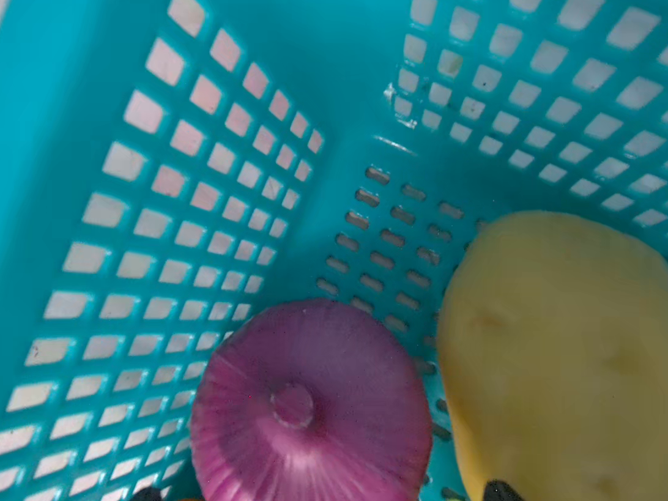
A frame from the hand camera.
The real-world distance between the point at <250, 199> and the point at <194, 366> is approximately 57 millimeters.
Relative to the camera, the point at <593, 96> sits at a depth of 103 millimeters.
Comparing how far the point at <194, 366> and the point at <107, 159> are from the camera, the nearer is the point at <107, 159>.
